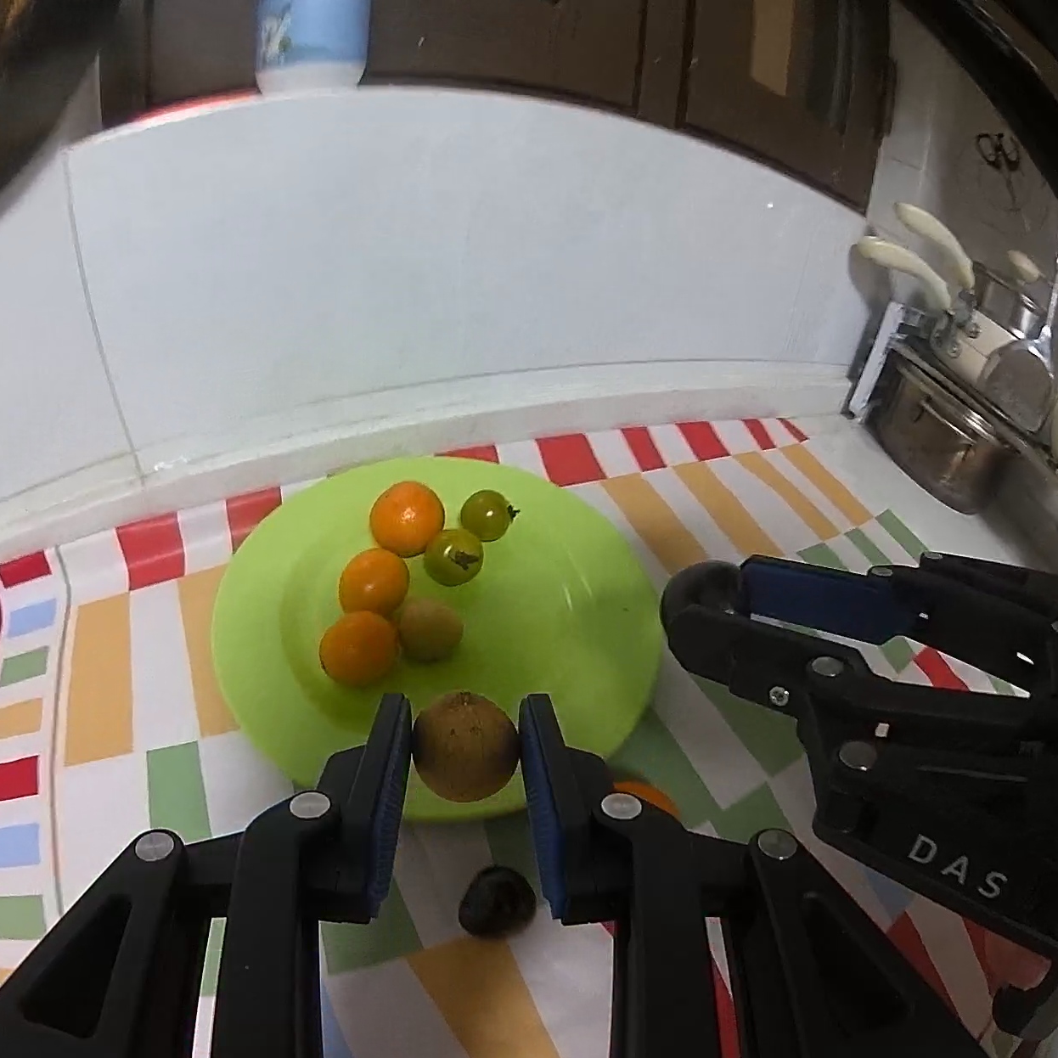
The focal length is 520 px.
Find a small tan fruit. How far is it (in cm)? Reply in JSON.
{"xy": [430, 628], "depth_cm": 22.9}
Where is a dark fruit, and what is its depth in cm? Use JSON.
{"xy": [496, 897], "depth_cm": 15.4}
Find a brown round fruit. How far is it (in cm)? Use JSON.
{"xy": [466, 747], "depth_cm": 10.7}
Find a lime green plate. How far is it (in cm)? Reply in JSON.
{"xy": [555, 594], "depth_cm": 26.9}
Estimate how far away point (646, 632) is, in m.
0.240
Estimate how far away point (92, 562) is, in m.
0.261
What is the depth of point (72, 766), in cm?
18.7
